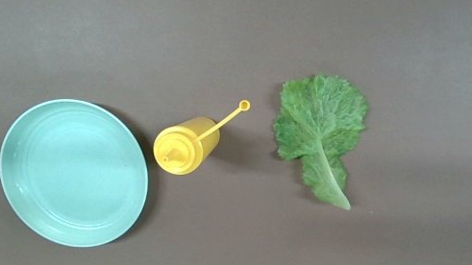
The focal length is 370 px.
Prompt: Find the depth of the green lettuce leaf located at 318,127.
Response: ~46.3 centimetres

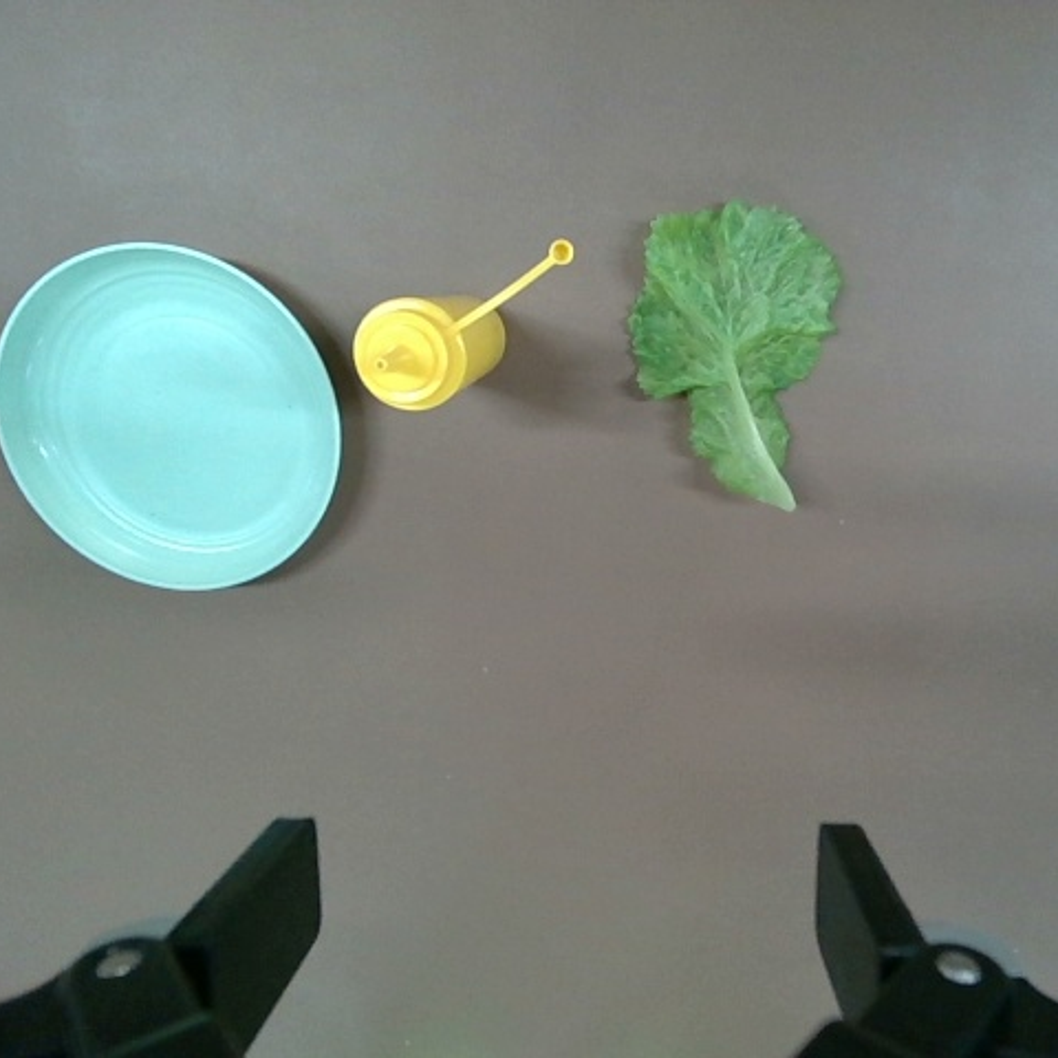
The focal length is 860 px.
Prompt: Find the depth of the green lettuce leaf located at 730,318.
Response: ~46.9 centimetres

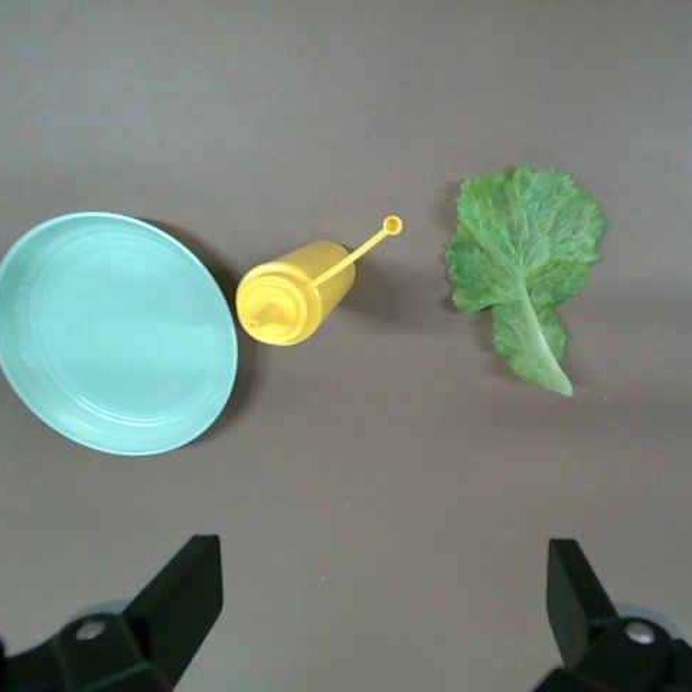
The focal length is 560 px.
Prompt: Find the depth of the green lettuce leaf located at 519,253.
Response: ~41.0 centimetres

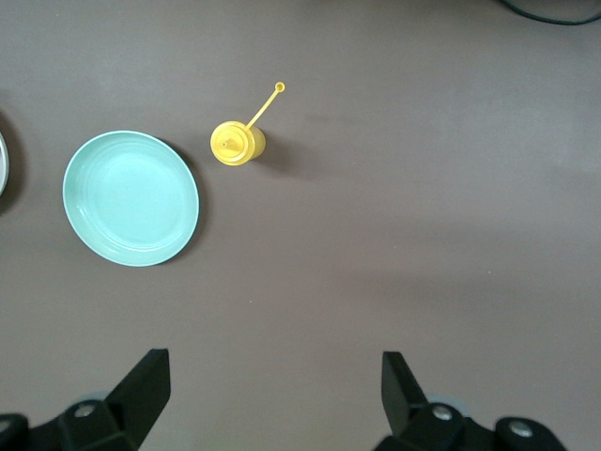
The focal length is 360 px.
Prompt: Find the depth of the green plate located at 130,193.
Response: ~53.8 centimetres

